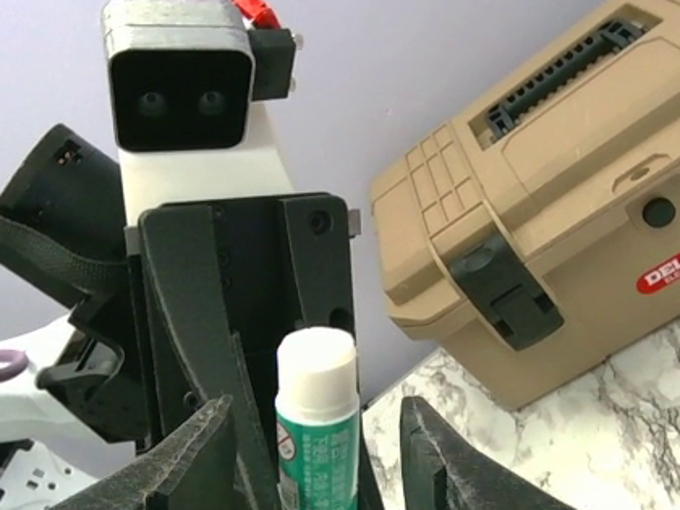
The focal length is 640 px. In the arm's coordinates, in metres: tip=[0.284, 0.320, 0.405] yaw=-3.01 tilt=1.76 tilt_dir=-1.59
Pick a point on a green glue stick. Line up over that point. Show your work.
Green glue stick: pixel (316, 402)
Spot straight below the gripper: (316, 409)
Gap right in the image ≈ 0.006 m
Gap up in the image ≈ -0.009 m
Image right, in the arm's axes = (cos(yaw), sin(yaw)) = (cos(-3.01), sin(-3.01)) = (-0.991, -0.131)
Image up, in the arm's axes = (-sin(yaw), cos(yaw)) = (0.131, -0.991)
Move = gap right * image right + gap up * image up = 0.006 * (-0.991, -0.131) + (-0.009) * (0.131, -0.991) = (-0.007, 0.008) m
Target = tip + move = (0.284, 0.320) + (-0.007, 0.008) = (0.277, 0.328) m
Distance to move = sqrt((-0.007)^2 + 0.008^2) = 0.011 m
Already lined up (within 0.02 m)? 0.011 < 0.02, so yes
